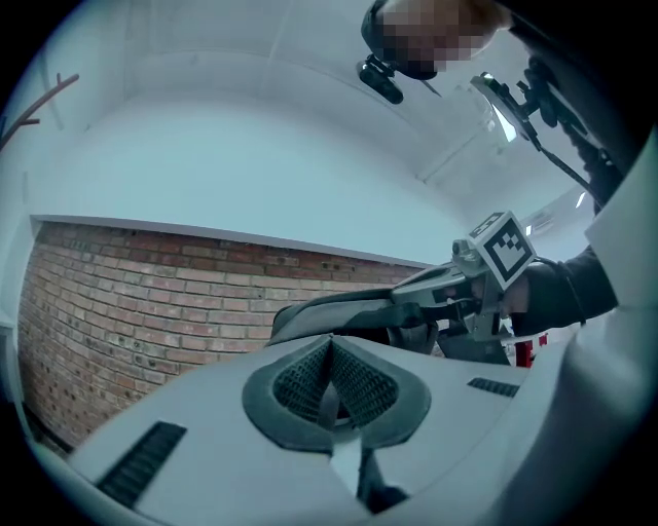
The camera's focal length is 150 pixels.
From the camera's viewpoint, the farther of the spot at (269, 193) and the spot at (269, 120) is the spot at (269, 120).
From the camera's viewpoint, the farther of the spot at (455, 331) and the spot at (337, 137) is the spot at (337, 137).
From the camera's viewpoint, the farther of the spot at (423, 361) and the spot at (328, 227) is the spot at (328, 227).
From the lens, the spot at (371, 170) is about 1.33 metres away.
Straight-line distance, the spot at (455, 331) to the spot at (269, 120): 2.21 metres.
